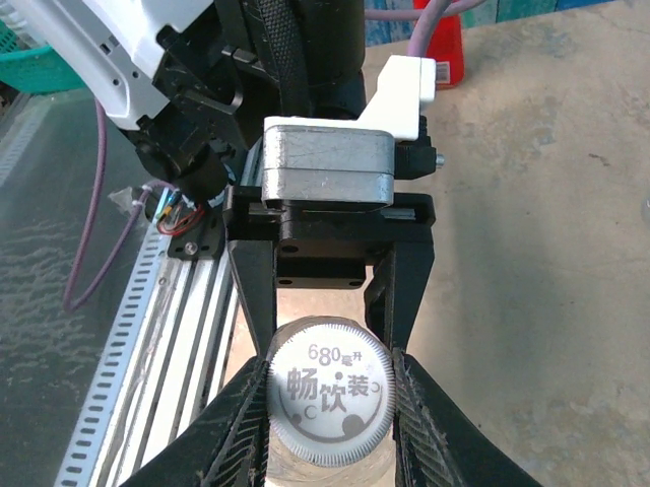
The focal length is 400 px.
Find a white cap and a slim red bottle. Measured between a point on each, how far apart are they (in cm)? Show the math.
White cap: pixel (330, 390), depth ≈ 8.7 cm
Slim red bottle: pixel (445, 48), depth ≈ 45.5 cm
Gap across the image ≈ 29.0 cm
Depth gap = 45.5 - 8.7 = 36.8 cm
Straight-line distance = sqrt(gap across the image^2 + depth gap^2) = sqrt(29.0^2 + 36.8^2) = 46.9 cm
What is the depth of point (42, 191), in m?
0.624
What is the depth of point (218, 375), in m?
0.387
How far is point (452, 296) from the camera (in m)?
0.365
